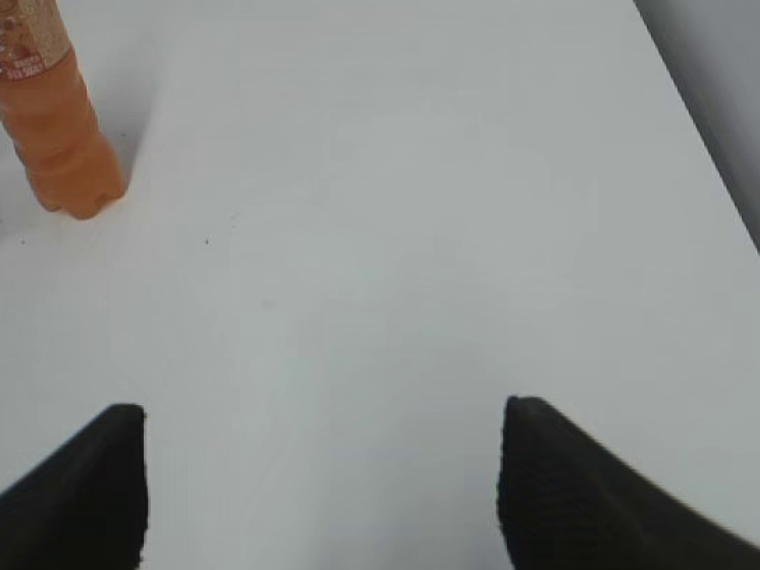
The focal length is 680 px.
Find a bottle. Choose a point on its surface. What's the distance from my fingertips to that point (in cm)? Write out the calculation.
Where the fingertips would meet: at (326, 453), depth ≈ 12.1 cm
Bottle: at (14, 42), depth ≈ 38.4 cm
Forward = object depth − fingertip depth = 38.4 − 12.1 = 26.3 cm
Right of the fingertips ≈ -17.6 cm
Down from the fingertips ≈ -17.3 cm
Distance = √(forward² + right² + down²) = √(26.3² + (-17.6)² + (-17.3)²) = 36.1 cm
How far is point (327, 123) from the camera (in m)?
0.547
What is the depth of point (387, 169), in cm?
51.2
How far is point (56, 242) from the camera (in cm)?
48.3
